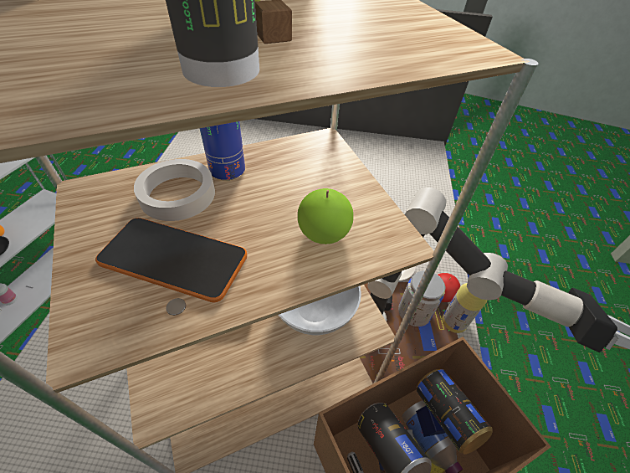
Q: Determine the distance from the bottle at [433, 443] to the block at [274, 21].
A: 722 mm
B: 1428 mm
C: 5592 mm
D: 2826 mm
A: A: 722 mm
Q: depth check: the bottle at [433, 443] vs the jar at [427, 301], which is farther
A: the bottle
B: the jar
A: B: the jar
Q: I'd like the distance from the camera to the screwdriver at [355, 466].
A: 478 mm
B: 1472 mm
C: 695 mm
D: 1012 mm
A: C: 695 mm
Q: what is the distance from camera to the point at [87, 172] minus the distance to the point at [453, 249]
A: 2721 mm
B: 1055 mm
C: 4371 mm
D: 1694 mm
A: D: 1694 mm
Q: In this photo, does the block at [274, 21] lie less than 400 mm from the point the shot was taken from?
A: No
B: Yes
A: B: Yes
